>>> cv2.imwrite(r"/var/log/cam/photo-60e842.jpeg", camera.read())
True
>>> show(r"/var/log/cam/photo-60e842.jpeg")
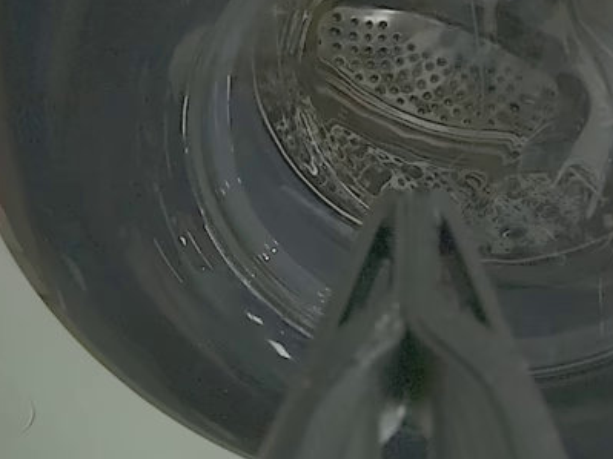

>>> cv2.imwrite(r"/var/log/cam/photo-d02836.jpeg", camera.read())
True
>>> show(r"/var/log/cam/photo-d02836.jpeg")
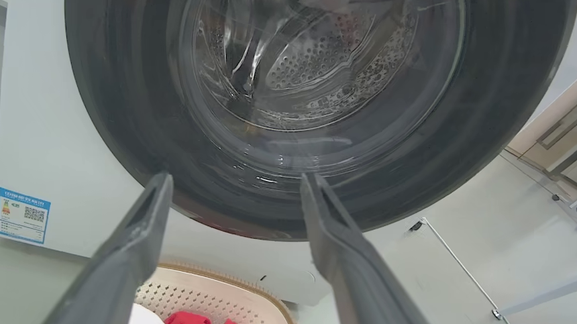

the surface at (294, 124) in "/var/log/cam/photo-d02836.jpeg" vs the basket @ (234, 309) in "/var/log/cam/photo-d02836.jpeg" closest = the surface at (294, 124) in "/var/log/cam/photo-d02836.jpeg"
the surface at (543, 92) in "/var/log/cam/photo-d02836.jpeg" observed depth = 38.5 cm
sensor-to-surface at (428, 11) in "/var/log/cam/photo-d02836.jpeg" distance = 34.9 cm
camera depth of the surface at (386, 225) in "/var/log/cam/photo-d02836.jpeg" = 53.7 cm
